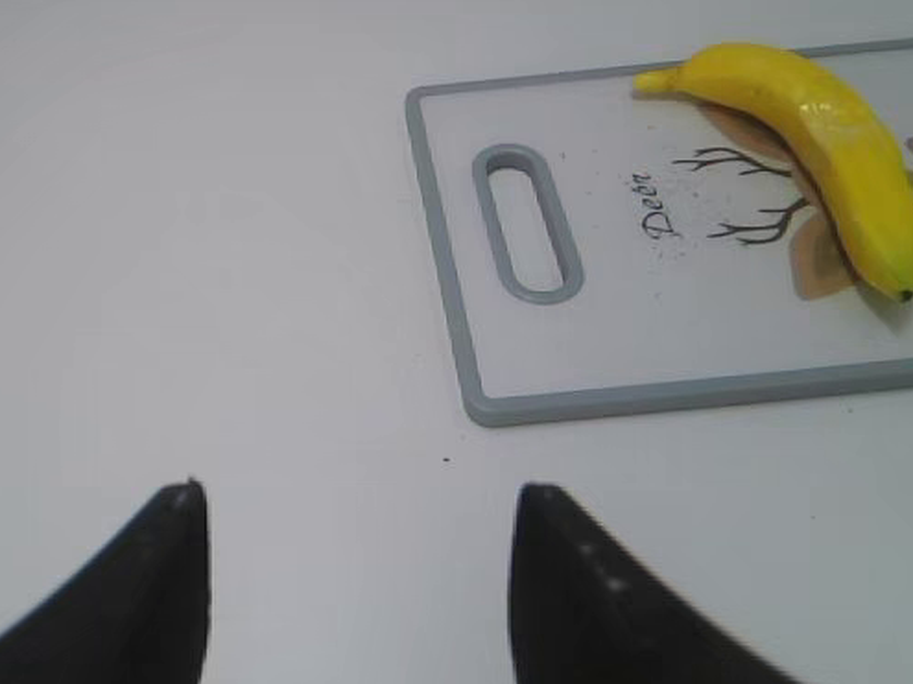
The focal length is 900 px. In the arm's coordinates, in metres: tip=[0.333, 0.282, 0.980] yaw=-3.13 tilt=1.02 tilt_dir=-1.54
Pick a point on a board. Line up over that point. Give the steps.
Board: at (578, 342)
Where the gripper would land: below the picture
Error right in the picture ≈ 0.094 m
Error up in the picture ≈ 0.192 m
Picture right, in the arm's axes = (cos(yaw), sin(yaw)) = (cos(-3.13), sin(-3.13)) = (-1.000, -0.012)
Picture up, in the arm's axes = (-sin(yaw), cos(yaw)) = (0.012, -1.000)
Move = error right × picture right + error up × picture up = 0.094 × (-1.000, -0.012) + 0.192 × (0.012, -1.000) = (-0.092, -0.193) m
Goal = tip + move = (0.333, 0.282) + (-0.092, -0.193) = (0.241, 0.089) m
Length of the move = √((-0.092)² + (-0.193)²) = 0.214 m
Lined up already (within 0.02 m)? 0.214 ≥ 0.02, so no
